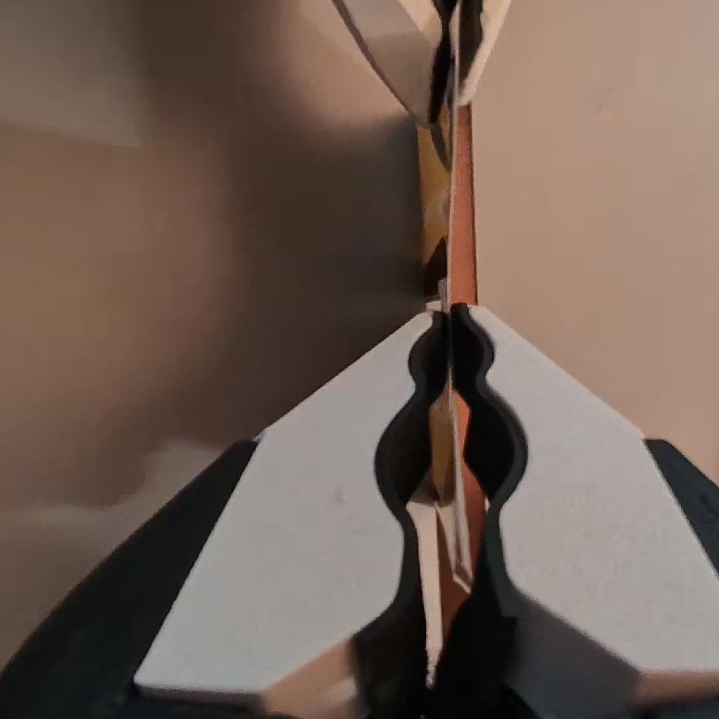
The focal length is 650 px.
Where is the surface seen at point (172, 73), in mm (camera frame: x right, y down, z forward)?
(-39, -63, 157)

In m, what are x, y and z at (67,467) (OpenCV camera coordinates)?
(-0.060, 0.024, 0.151)

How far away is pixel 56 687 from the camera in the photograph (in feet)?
0.22

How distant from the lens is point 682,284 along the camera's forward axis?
262mm

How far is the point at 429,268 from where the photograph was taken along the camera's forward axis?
0.18 metres

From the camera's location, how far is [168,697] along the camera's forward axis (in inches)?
2.58

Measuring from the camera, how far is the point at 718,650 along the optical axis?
0.198 ft

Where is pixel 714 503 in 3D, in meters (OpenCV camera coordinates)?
(0.047, 0.019, 0.078)

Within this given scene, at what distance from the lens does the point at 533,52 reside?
0.21 meters

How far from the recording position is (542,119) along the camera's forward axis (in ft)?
0.71

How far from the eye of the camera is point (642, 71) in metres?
0.24

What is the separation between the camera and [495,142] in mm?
206
